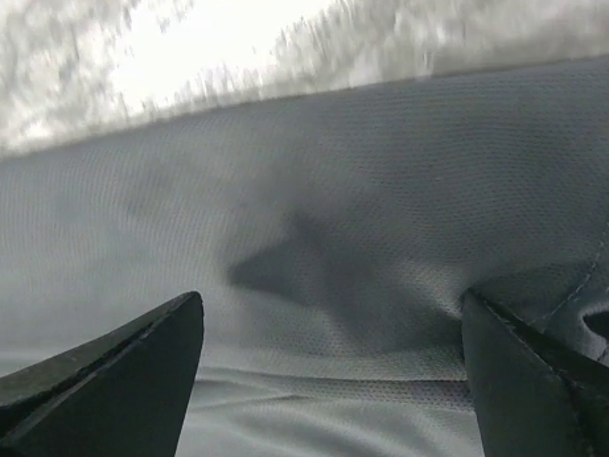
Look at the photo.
Between the surface at (601, 119) and the surface at (453, 370), the lens is nearest to the surface at (601, 119).
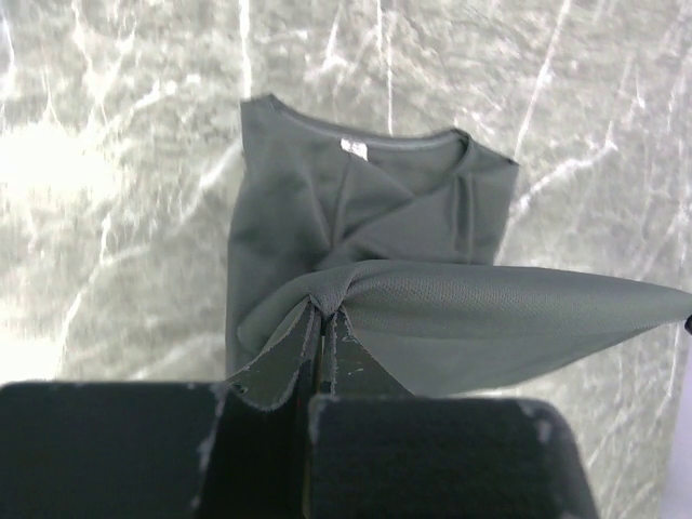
Between the surface at (504, 112) and the surface at (332, 287), the lens is nearest to the surface at (332, 287).
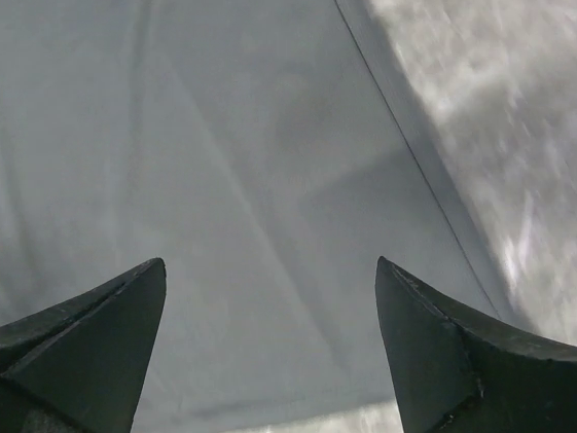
Between the surface at (70, 259) and the surface at (513, 239), the lens is nearest to the surface at (513, 239).
